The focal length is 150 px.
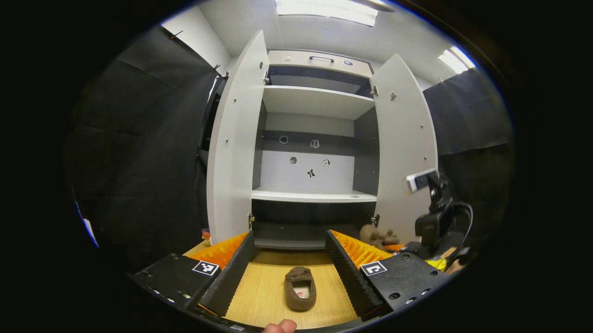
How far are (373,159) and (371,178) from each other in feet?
0.308

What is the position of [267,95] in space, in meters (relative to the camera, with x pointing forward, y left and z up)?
(0.570, 0.122, 0.362)

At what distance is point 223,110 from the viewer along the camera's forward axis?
21.9cm

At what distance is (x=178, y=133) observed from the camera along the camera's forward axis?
0.653 meters

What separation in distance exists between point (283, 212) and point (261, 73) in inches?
27.93

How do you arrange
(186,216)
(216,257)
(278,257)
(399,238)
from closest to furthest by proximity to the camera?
(216,257)
(399,238)
(278,257)
(186,216)

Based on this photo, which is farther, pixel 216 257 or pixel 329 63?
pixel 329 63

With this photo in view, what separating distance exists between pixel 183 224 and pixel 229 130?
844mm

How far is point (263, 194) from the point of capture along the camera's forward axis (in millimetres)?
492

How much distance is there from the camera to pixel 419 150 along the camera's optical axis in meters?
0.282

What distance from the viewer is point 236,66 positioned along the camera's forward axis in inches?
8.88

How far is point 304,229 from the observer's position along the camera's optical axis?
585mm

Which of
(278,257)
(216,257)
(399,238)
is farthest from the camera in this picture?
(278,257)

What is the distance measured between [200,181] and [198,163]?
14.6cm

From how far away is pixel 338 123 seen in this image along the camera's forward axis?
76.6cm

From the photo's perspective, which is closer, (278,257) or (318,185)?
(278,257)

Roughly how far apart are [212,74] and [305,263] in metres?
1.540

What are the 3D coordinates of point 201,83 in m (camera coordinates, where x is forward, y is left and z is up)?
(0.757, 0.695, 0.718)

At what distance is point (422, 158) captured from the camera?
0.274 meters

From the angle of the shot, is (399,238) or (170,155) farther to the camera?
(170,155)

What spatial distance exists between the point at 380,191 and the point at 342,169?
31.6 cm

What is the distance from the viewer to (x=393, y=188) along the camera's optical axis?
0.400 m

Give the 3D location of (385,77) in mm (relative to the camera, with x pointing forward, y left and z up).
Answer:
(383, -342, 393)
